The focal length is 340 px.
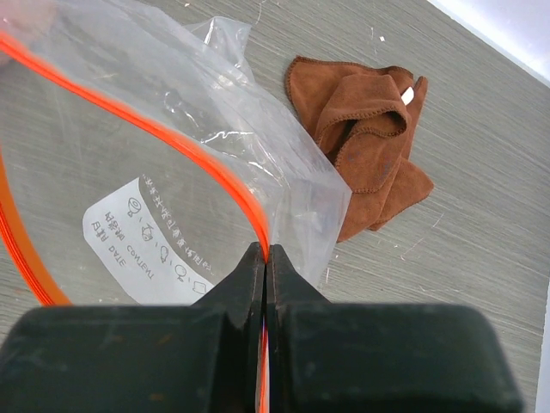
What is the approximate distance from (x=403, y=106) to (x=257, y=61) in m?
0.171

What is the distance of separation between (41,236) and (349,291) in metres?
0.318

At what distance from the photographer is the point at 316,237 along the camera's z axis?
37.4 centimetres

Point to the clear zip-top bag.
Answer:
[172,181]

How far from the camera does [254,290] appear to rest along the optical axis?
0.305 feet

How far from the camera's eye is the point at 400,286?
42.1 cm

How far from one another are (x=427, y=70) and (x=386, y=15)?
0.097m

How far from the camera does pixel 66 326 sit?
34 mm

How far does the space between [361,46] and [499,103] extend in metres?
0.264

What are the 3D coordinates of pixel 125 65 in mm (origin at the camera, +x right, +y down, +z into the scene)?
(-140, -139, 322)

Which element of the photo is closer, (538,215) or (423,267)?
(423,267)

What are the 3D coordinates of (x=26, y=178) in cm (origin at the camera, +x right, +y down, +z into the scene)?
(-21.5, -2.8, 29.4)

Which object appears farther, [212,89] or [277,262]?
[212,89]

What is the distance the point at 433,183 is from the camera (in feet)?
1.379

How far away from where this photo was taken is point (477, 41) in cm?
53.2

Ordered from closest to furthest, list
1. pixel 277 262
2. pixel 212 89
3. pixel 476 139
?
pixel 277 262 < pixel 212 89 < pixel 476 139

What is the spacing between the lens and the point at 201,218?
34.4cm

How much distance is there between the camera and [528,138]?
0.548 meters
